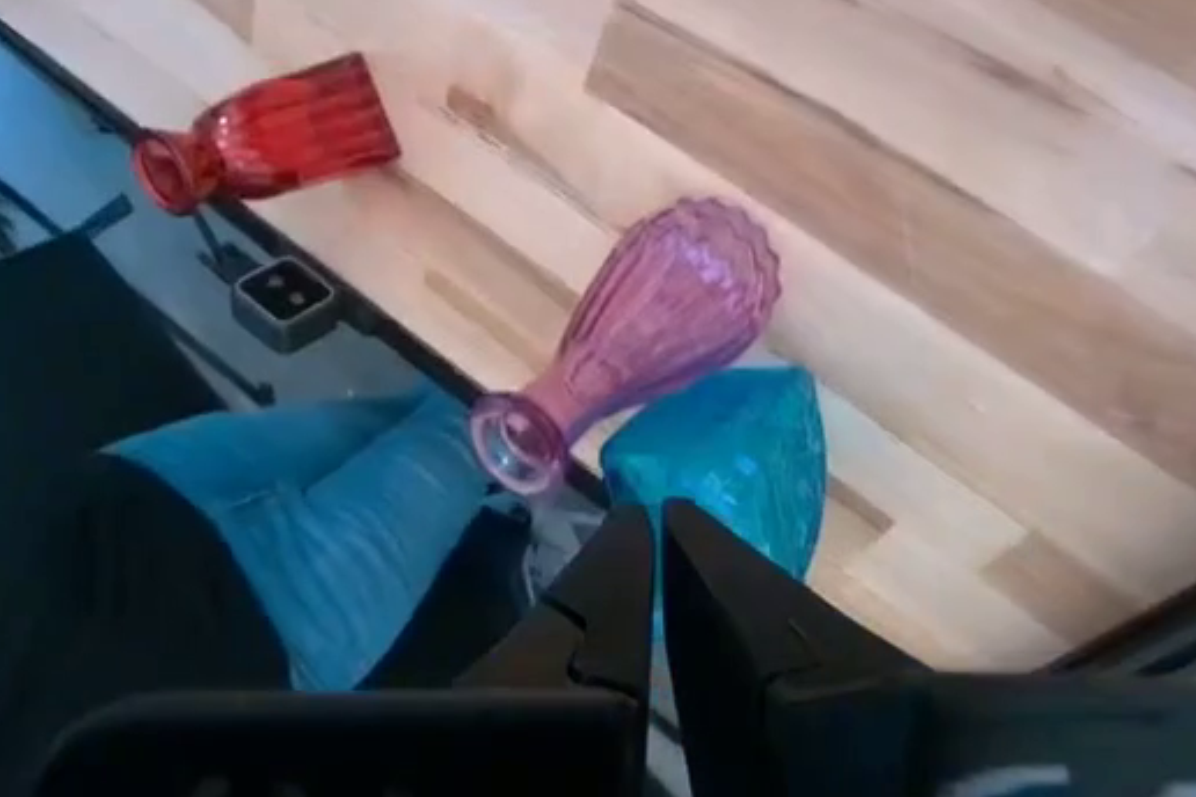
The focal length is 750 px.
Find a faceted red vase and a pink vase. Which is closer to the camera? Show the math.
Faceted red vase: pixel (295, 133), depth ≈ 34.0 cm
Pink vase: pixel (671, 313), depth ≈ 27.5 cm
Comparison: 27.5 < 34.0
Closer to the camera: pink vase
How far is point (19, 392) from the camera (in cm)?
209.5
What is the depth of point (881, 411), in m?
0.315
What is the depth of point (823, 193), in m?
0.284
